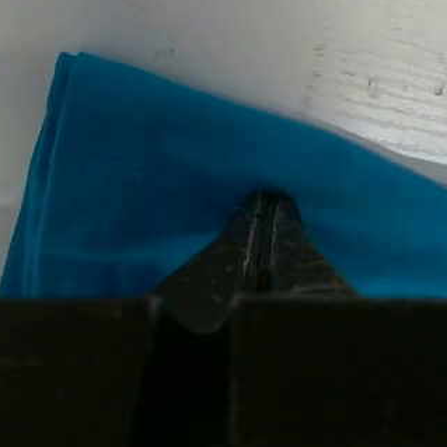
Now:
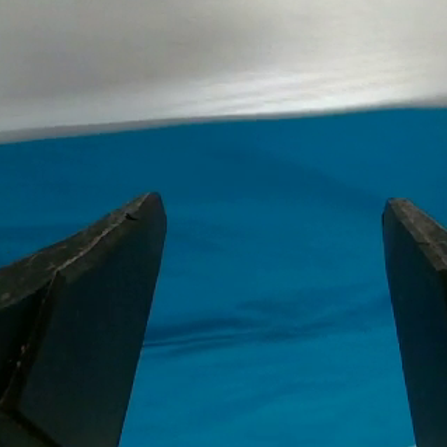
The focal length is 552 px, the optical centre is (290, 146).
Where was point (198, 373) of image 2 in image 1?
out of view
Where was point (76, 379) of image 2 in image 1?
on the gripper
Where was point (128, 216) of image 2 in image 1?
on the gripper
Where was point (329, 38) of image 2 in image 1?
out of view
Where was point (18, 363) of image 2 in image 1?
on the gripper
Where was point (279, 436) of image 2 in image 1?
out of view
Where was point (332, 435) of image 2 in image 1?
out of view
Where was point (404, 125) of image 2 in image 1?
out of view
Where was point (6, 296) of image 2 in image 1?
on the gripper
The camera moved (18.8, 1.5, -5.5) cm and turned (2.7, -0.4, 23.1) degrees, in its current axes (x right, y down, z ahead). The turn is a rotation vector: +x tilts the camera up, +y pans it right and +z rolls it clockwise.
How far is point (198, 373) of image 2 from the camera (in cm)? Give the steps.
Same point in image 1: out of view, so can't triangulate
Estimated depth ≈ 27.1 cm
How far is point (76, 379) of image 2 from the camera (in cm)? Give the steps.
Same point in image 1: it moves with the camera, so can't triangulate
Estimated depth ≈ 9.2 cm
